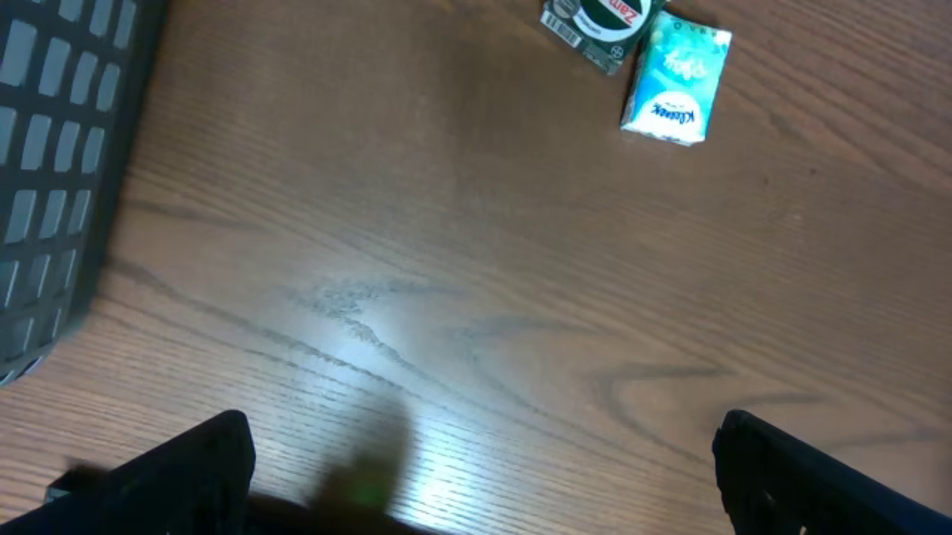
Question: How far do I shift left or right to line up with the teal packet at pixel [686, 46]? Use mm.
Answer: Right by 136 millimeters.

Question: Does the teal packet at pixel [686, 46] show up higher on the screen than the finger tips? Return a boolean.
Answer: True.

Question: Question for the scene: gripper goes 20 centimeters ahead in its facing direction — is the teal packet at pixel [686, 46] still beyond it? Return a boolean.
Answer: True

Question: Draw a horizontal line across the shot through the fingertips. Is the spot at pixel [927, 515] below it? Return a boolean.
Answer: True.

